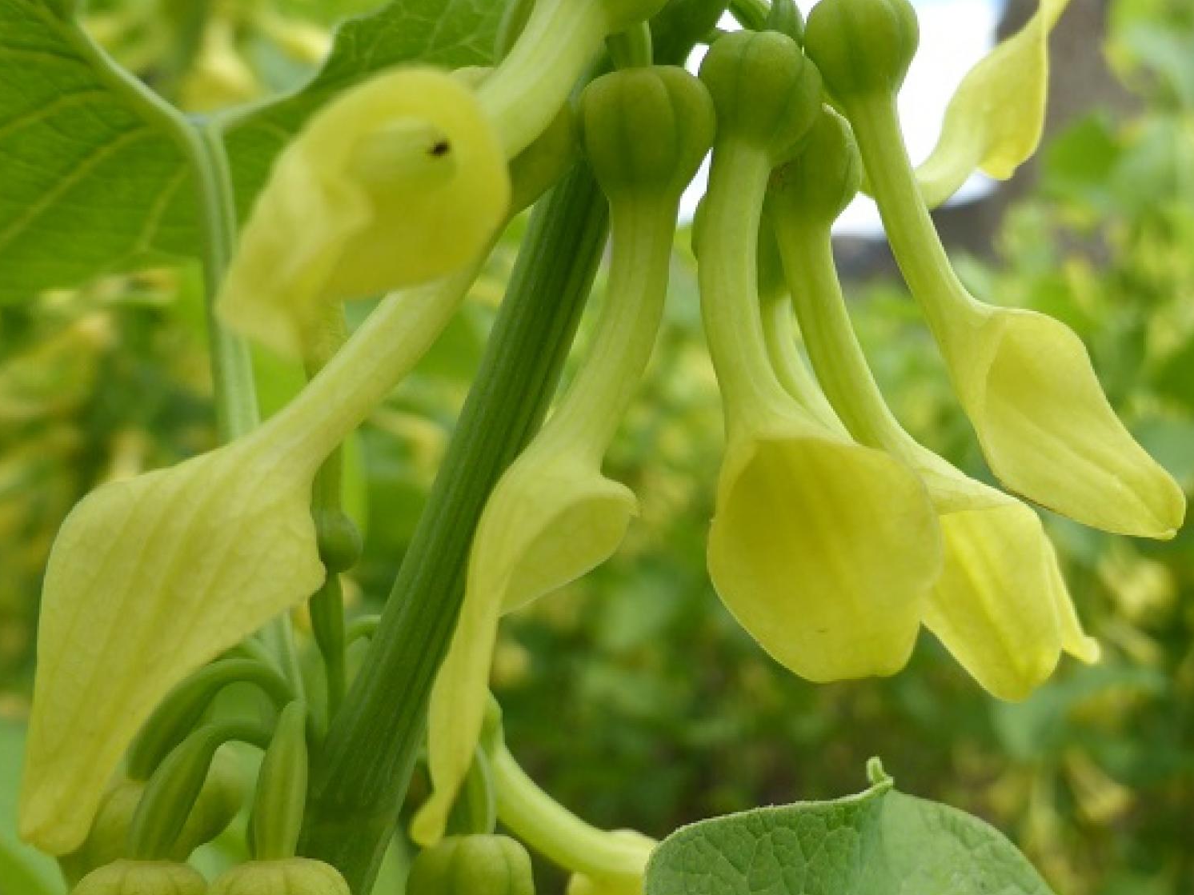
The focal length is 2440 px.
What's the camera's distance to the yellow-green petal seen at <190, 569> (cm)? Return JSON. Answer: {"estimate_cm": 7.8}
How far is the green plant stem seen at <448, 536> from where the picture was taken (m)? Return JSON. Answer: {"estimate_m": 0.089}
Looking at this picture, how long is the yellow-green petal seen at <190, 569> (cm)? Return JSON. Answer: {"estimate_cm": 2.3}
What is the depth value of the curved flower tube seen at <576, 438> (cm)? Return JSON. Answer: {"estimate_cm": 8.4}
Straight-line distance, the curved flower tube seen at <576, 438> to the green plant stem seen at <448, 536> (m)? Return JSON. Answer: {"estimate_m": 0.008}
